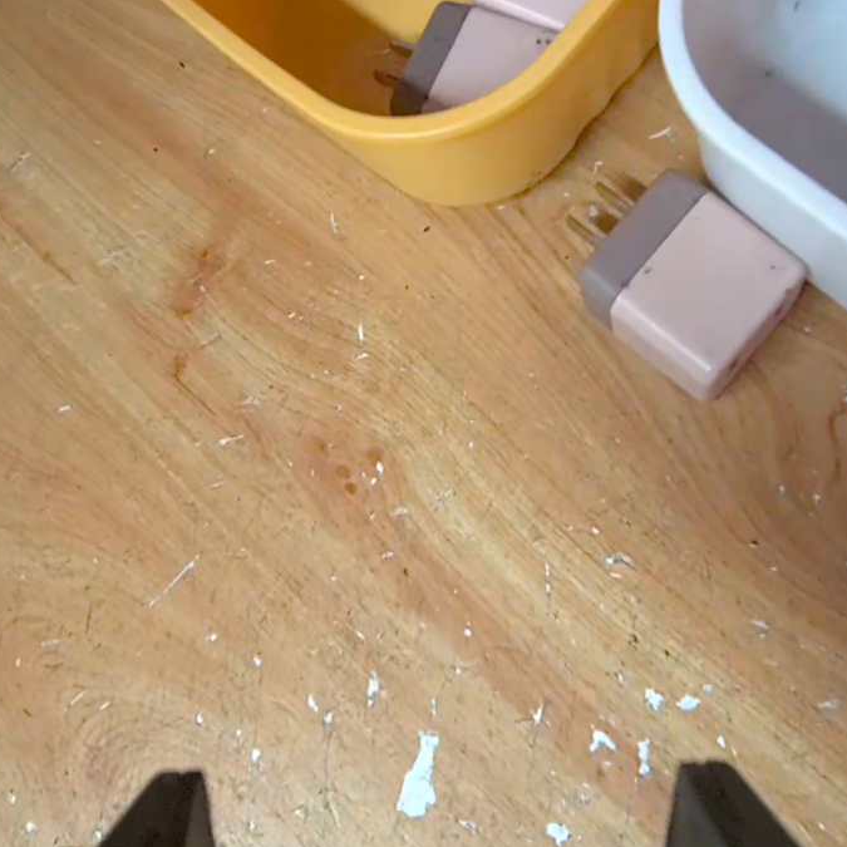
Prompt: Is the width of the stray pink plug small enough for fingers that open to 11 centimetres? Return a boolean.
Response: true

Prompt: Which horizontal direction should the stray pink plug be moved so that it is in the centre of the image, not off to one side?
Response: left

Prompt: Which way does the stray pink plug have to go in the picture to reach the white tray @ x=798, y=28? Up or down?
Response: up

